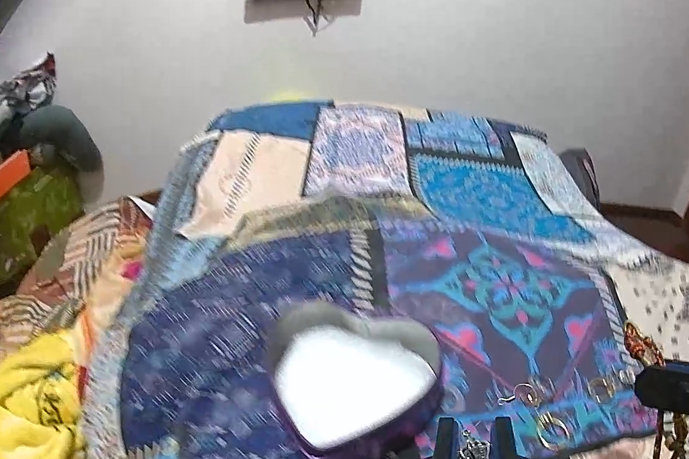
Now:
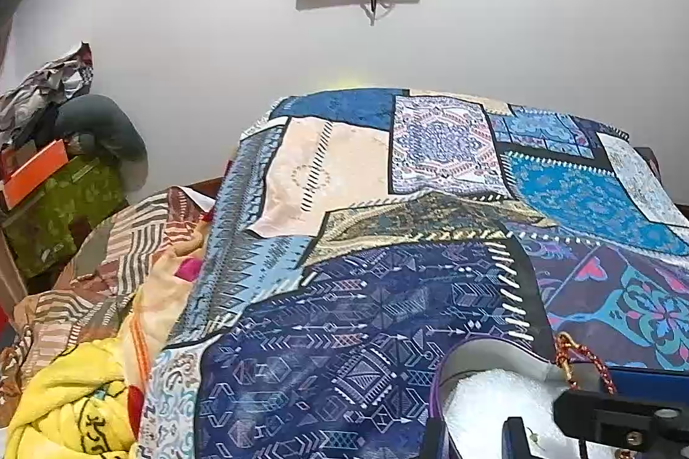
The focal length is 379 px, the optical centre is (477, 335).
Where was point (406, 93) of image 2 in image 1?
[331, 104]
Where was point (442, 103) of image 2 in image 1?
[363, 112]
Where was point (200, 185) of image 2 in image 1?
[149, 195]
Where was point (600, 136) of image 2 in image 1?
[514, 136]
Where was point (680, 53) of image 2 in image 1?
[617, 54]
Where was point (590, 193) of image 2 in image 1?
[494, 189]
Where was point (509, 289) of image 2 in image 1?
[358, 266]
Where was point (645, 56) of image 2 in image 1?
[581, 58]
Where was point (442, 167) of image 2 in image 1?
[353, 171]
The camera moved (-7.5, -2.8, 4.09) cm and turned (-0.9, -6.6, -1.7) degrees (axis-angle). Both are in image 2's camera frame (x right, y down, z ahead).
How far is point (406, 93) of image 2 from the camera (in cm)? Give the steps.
In image 1: (331, 104)
Lens distortion: too large to triangulate
Estimated depth ≈ 60.7 cm
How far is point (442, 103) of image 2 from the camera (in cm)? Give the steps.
In image 1: (363, 112)
Lens distortion: too large to triangulate
Estimated depth ≈ 60.9 cm
